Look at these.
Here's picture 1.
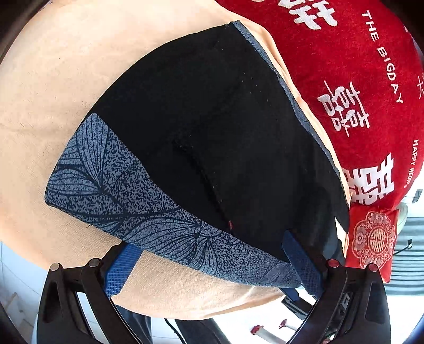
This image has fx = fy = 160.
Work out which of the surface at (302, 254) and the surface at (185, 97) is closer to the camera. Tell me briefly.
Going with the surface at (302, 254).
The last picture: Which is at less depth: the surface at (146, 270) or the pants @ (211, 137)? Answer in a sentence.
The surface at (146, 270) is in front.
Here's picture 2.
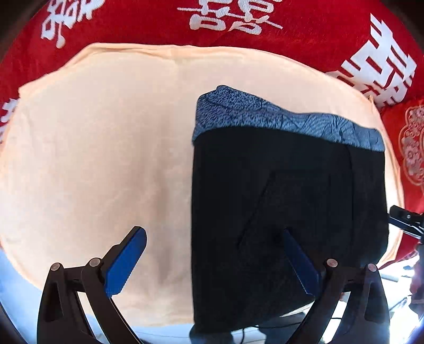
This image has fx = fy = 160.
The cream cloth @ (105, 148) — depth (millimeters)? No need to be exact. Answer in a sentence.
It's roughly 190 millimeters from the lens.
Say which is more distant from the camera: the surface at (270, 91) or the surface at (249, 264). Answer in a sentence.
The surface at (270, 91) is the farther one.
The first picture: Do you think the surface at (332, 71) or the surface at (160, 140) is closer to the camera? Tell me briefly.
Closer: the surface at (160, 140)
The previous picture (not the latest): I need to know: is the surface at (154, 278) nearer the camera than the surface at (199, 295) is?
Yep.
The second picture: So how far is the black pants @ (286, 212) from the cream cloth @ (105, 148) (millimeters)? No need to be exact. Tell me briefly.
Close to 231 millimeters.
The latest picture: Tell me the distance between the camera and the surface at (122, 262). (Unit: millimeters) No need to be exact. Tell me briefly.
Maybe 75 millimeters.
